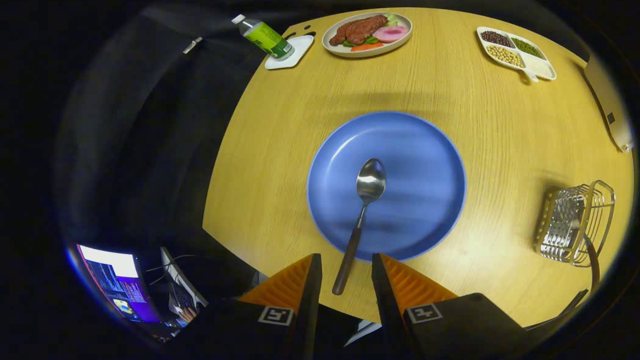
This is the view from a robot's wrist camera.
> distance camera the blue plate at pixel (427, 154)
A) 369 mm
B) 223 mm
B)
> Pixel (465, 208) is how far from the camera?
A) 192 mm
B) 362 mm
C) 680 mm
A)
> Judging by depth only, is the dish at pixel (400, 41) nearer to the viewer than the white coaster at pixel (299, 50)?
A) Yes
B) No
A)
> Okay, pixel (299, 65) versus the worktop at pixel (489, 130): which one's closer to the camera?
A) pixel (299, 65)
B) the worktop at pixel (489, 130)
B)
> Depth of pixel (303, 142) from the viewer?
A) 183 mm
B) 97 mm
C) 344 mm
C)
